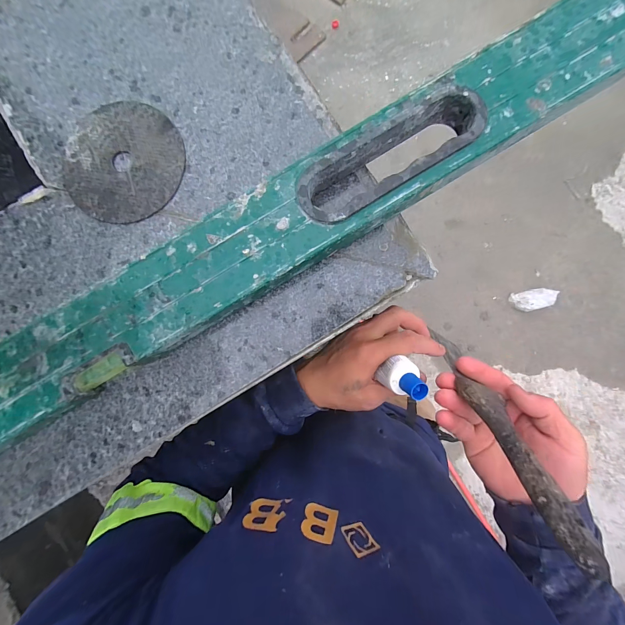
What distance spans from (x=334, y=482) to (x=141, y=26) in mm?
390

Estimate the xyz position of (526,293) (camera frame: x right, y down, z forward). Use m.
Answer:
(0.934, -0.081, 1.284)

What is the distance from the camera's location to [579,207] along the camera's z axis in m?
1.312

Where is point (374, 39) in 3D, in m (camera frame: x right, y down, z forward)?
(0.294, -1.297, 1.397)

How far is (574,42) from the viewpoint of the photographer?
181 millimetres

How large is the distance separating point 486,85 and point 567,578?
384mm

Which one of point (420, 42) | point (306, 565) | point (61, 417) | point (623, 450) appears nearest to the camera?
point (306, 565)

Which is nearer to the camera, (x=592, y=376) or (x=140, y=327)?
(x=140, y=327)

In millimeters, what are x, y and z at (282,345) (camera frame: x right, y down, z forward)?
(-20, 23, 203)

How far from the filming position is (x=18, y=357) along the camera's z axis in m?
0.186

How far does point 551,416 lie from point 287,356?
0.221 m

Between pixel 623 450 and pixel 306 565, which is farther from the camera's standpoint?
pixel 623 450

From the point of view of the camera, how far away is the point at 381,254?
0.204 meters

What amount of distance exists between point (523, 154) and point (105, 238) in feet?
5.367

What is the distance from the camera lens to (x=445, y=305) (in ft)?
4.399

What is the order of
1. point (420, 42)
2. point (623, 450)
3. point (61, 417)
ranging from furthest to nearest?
point (420, 42)
point (623, 450)
point (61, 417)

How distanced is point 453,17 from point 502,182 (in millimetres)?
855

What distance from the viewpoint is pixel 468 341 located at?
133.0 cm

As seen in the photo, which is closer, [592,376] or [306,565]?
[306,565]

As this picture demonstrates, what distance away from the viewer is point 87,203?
0.214m

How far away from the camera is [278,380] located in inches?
12.27

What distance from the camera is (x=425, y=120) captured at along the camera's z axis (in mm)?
194
